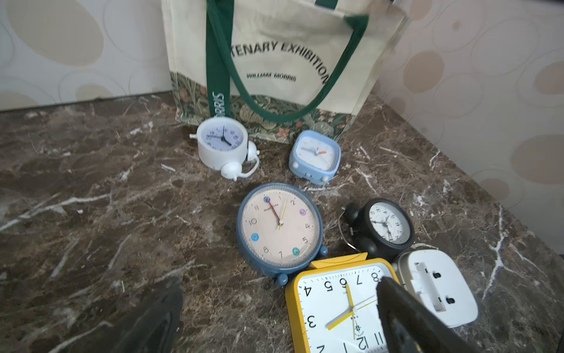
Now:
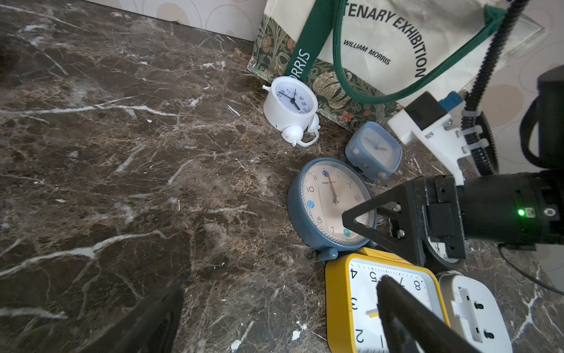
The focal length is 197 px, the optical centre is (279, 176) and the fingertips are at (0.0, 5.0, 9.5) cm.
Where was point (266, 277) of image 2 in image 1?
[225, 325]
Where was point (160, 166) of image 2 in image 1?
[98, 253]
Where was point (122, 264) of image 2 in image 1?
out of view
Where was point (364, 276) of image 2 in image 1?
[319, 289]
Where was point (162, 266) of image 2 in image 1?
out of view
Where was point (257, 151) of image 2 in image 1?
[198, 199]
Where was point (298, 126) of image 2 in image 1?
[234, 161]
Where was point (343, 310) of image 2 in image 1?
[300, 333]
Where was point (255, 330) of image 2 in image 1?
out of view
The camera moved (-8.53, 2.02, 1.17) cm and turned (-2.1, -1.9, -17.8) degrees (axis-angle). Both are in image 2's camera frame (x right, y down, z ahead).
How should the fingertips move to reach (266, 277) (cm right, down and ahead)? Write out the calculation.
Match in image 1: (225, 325)
Lens distortion: small
Without the rotation = (225, 325) rotated by (2.1, 1.9, 17.8) degrees = (193, 291)
Parallax in x = 193 − 266 = -73 px
Pixels from centre = 193 − 279 = -86 px
Depth = (focal length × move right − pixels from centre × move ahead) / parallax = (197 × (-8.53) − (-86) × 1.17) / (-73) = (-1680.41 − (-100.62)) / (-73) = -1579.79 / (-73) = 21.6 cm
Right of the camera ≈ -1.4 cm
Down from the camera ≈ 10.4 cm
Offset = (right, down, depth) − fingertips = (-1.4, 10.4, 21.6) − (0.0, 5.0, 9.5) = (-1.4, 5.4, 12.1) cm
Would closing now pinch that exact spot? no
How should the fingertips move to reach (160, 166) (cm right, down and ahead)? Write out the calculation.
Match in image 1: (98, 253)
Lens distortion: small
Without the rotation = (98, 253) rotated by (2.1, 1.9, 17.8) degrees = (98, 187)
Parallax in x = 98 − 160 = -62 px
Pixels from centre = 98 − 279 = -181 px
Depth = (focal length × move right − pixels from centre × move ahead) / parallax = (197 × (-8.53) − (-181) × 1.17) / (-62) = (-1680.41 − (-211.77)) / (-62) = -1468.64 / (-62) = 23.7 cm
Right of the camera = (x − centre x) × depth / focal length = (160 − 279) × 23.7 / 197 = -14.3 cm
Down from the camera = (y − centre y) × depth / focal length = (166 − 176) × 23.7 / 197 = -1.2 cm
Offset = (right, down, depth) − fingertips = (-14.3, -1.2, 23.7) − (0.0, 5.0, 9.5) = (-14.3, -6.2, 14.2) cm
Would closing now pinch that exact spot? no
